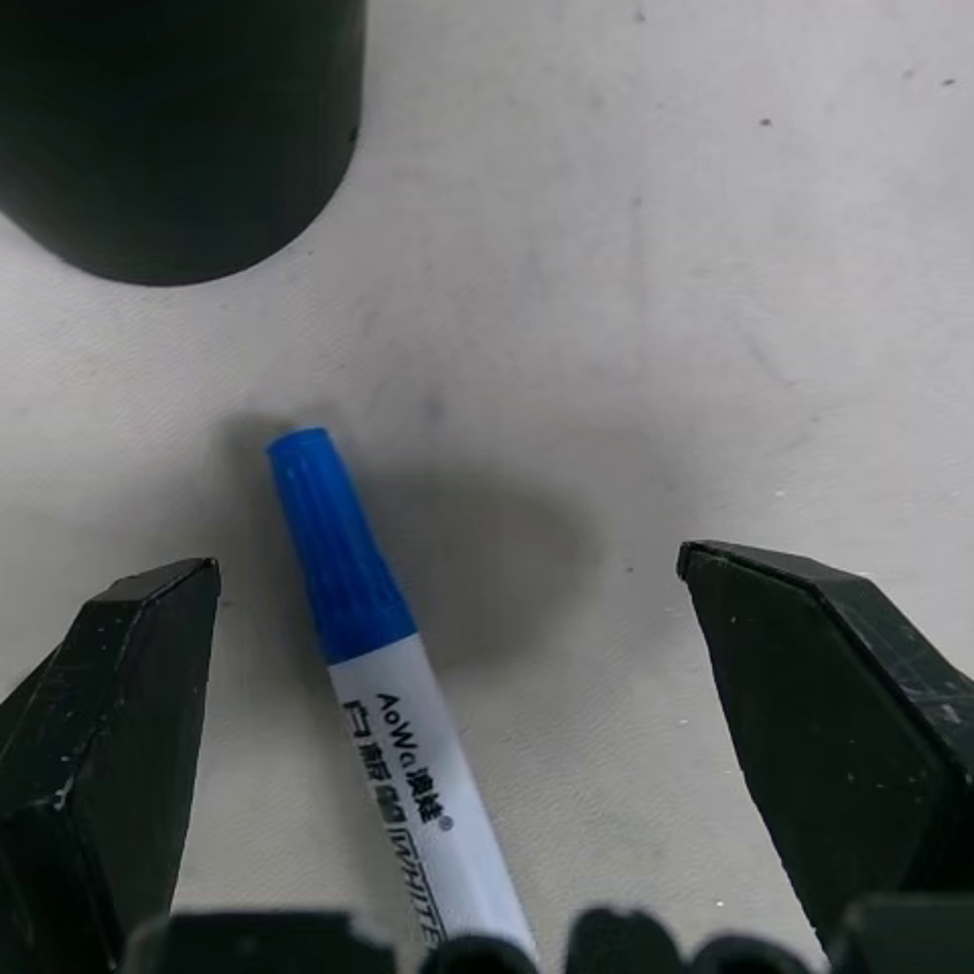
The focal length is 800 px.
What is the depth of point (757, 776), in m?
0.09
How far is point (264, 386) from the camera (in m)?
0.13
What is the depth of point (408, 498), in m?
0.12
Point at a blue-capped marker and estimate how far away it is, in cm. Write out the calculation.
Pixel: (394, 705)
Edge pixels: (347, 719), (436, 686)
Apparent span = √((436 − 347)² + (719 − 686)²) = 95 px
True span ≈ 1.3 cm
Depth = focal length × true span / apparent span = 800 × 1.3 / 95 = 10.9 cm
